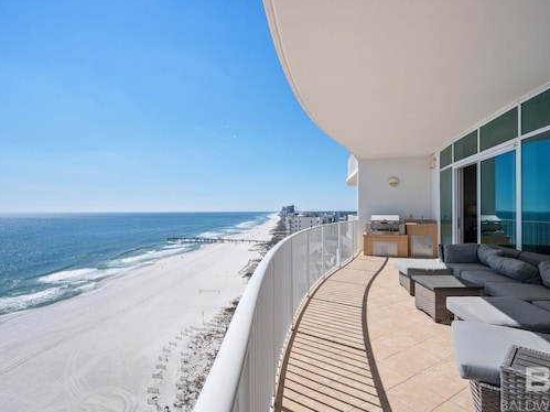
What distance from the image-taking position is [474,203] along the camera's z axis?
18.0ft

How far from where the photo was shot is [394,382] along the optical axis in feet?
6.35

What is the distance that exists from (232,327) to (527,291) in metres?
3.20

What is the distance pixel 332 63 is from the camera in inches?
109

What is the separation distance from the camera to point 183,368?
757 cm

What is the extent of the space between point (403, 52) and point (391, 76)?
0.49 m

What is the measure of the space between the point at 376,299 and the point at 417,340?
1.15 m

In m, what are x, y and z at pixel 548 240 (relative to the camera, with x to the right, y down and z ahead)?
(3.22, 0.41, 3.32)

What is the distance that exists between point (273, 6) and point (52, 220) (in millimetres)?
97130

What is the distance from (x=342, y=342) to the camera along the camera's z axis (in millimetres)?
2536

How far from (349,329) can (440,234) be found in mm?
5067

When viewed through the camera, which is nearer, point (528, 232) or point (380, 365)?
point (380, 365)

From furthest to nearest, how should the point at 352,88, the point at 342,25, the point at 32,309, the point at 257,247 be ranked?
the point at 257,247
the point at 32,309
the point at 352,88
the point at 342,25

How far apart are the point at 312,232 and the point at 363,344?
1648 millimetres

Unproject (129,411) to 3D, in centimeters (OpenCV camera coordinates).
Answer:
(-302, 429, 615)

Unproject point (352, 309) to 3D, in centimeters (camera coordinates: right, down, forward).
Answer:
(89, 119, 332)

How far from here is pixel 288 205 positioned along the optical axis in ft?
232

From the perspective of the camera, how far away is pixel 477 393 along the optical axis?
1.47m

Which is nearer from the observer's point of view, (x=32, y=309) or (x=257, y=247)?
(x=32, y=309)

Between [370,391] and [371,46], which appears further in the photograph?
[371,46]

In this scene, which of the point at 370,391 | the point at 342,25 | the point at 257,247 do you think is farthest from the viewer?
the point at 257,247

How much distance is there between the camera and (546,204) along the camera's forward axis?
131 inches

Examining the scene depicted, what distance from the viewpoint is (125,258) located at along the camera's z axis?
90.5 feet
